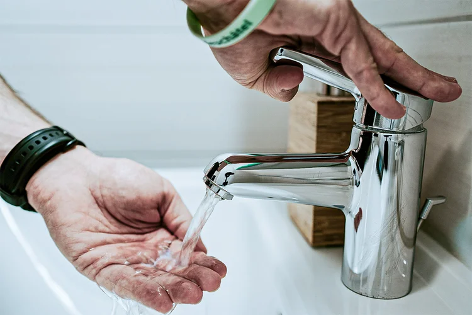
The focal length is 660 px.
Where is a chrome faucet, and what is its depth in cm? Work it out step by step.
Pixel: (350, 182)
Endpoints: (271, 57), (413, 261)
Span in the image = √((413 − 271)² + (261 − 57)²) = 249 px
Physical span ≈ 15.8 cm
Distance = focal length × physical span / span in the image = 660 × 15.8 / 249 = 41.9 cm
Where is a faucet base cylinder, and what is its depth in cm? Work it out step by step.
Pixel: (384, 213)
Endpoints: (374, 297), (393, 133)
Span in the image = √((393 − 374)² + (297 − 133)²) = 165 px
Physical span ≈ 10.8 cm
Distance = focal length × physical span / span in the image = 660 × 10.8 / 165 = 43.2 cm
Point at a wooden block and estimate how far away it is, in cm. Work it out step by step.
Pixel: (320, 137)
Endpoints: (318, 246), (320, 96)
Span in the image = √((320 − 318)² + (246 − 96)²) = 150 px
Physical span ≈ 12.0 cm
Distance = focal length × physical span / span in the image = 660 × 12.0 / 150 = 52.8 cm
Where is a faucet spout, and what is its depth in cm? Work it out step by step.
Pixel: (285, 177)
Endpoints: (204, 172), (353, 180)
Span in the image = √((353 − 204)² + (180 − 172)²) = 149 px
Physical span ≈ 9.2 cm
Distance = focal length × physical span / span in the image = 660 × 9.2 / 149 = 40.8 cm
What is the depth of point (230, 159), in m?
0.399
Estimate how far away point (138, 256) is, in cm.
50.0
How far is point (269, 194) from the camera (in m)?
0.406
